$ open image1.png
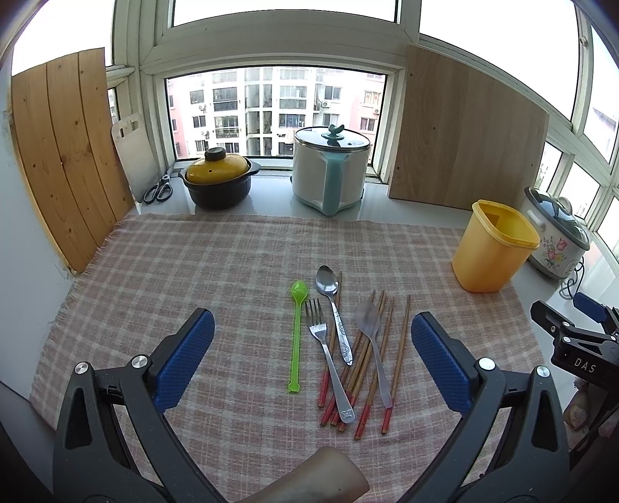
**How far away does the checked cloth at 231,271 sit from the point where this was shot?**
About 37.7 cm

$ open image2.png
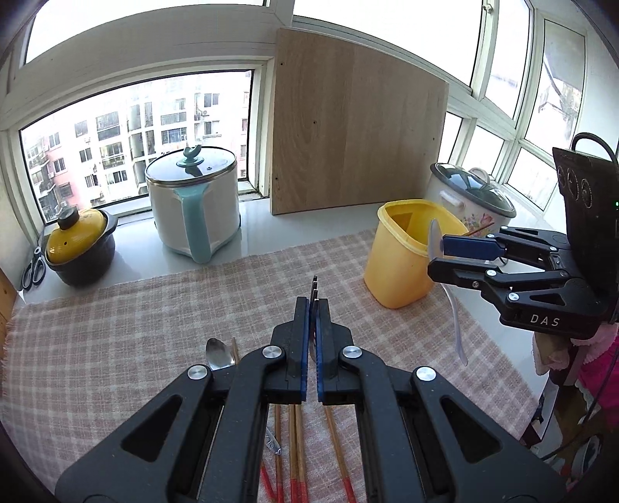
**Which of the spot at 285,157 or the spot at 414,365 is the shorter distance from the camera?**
The spot at 414,365

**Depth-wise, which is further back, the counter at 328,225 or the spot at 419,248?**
The counter at 328,225

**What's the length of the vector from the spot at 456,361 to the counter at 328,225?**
About 37.7 cm

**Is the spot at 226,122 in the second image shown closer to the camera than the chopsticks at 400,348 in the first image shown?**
No

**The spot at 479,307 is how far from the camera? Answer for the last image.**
About 37.9 cm

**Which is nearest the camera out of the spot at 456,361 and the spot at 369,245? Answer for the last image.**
The spot at 456,361

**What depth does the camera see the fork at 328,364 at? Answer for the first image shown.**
About 26.8 cm

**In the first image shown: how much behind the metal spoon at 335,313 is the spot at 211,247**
About 8.9 cm

